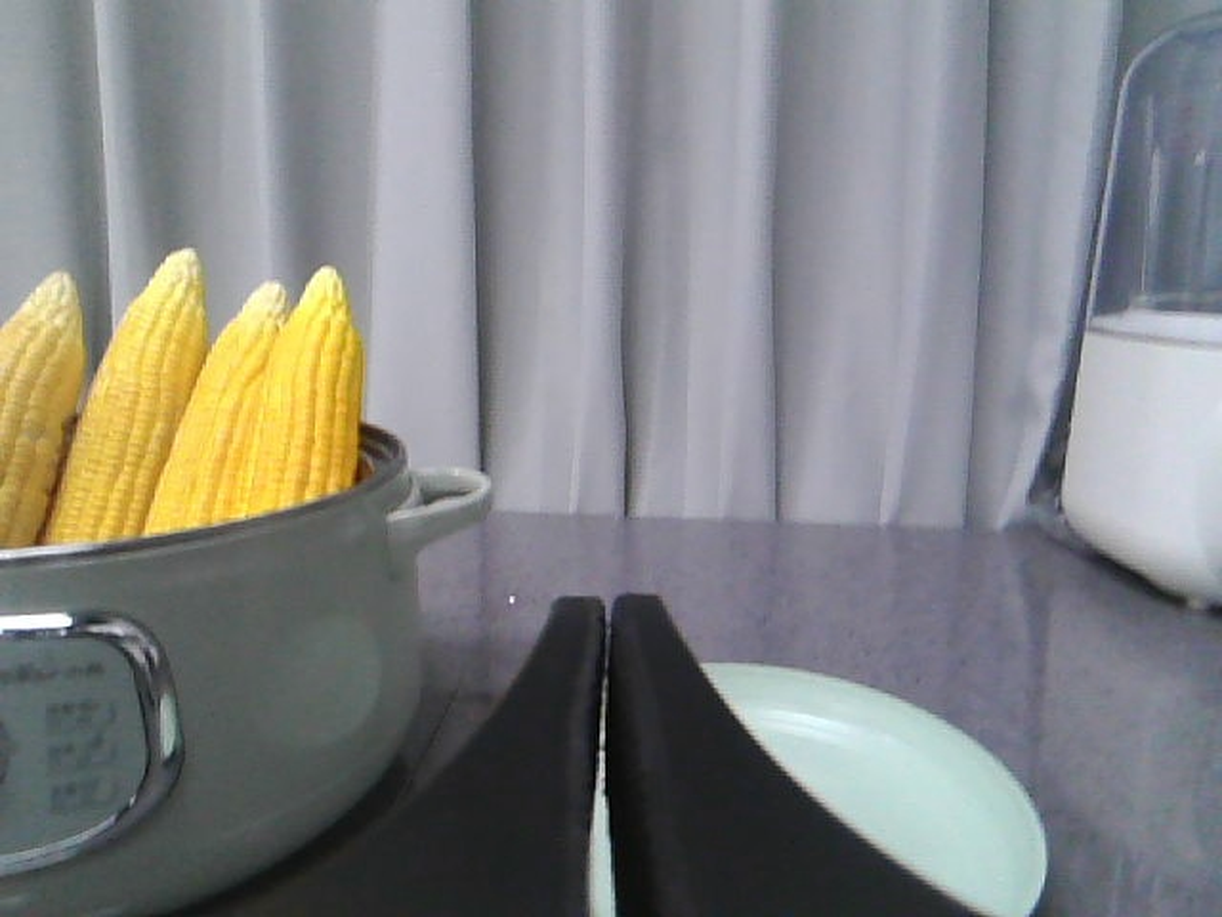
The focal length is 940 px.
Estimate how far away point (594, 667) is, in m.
0.096
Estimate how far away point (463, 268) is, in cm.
76.6
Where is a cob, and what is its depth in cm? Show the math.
Location: (44, 333)
Endpoints: (42, 281), (42, 522)
Apparent size = 522 − 281 = 241 px
Actual size ≈ 11.5 cm
Depth = focal length × actual size ÷ apparent size = 940 × 11.5 ÷ 241 = 44.9 cm
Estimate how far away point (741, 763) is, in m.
0.079
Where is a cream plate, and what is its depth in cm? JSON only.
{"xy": [888, 765], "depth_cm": 39.2}
